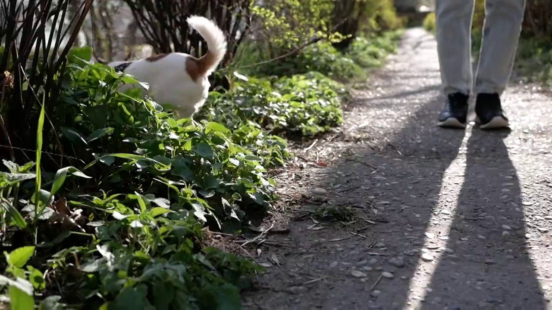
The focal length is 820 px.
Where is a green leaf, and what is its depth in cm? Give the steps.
Location: (127, 157)
Edges: (83, 169), (165, 165)
Apparent size = √((165 − 83)² + (169 − 165)²) = 82 px
True size ≈ 18.0 cm
Distance from the camera = focal length × true size ÷ apparent size = 820 × 18.0 ÷ 82 = 180.0 cm
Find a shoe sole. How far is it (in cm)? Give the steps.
Location: (494, 123)
Edges: (475, 122), (509, 123)
Apparent size = √((509 − 475)² + (123 − 122)²) = 34 px
True size ≈ 10.4 cm
Distance from the camera = focal length × true size ÷ apparent size = 820 × 10.4 ÷ 34 = 250.8 cm
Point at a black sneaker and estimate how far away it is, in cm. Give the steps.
Location: (454, 111)
Edges: (447, 127), (462, 93)
Apparent size = √((462 − 447)² + (127 − 93)²) = 37 px
True size ≈ 11.6 cm
Distance from the camera = focal length × true size ÷ apparent size = 820 × 11.6 ÷ 37 = 257.1 cm
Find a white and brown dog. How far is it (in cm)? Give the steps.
Location: (180, 71)
Edges: (121, 91), (225, 43)
Apparent size = √((225 − 121)² + (91 − 43)²) = 115 px
True size ≈ 33.6 cm
Distance from the camera = focal length × true size ÷ apparent size = 820 × 33.6 ÷ 115 = 239.6 cm
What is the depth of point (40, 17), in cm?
179.7
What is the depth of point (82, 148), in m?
1.86
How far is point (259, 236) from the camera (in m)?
1.83
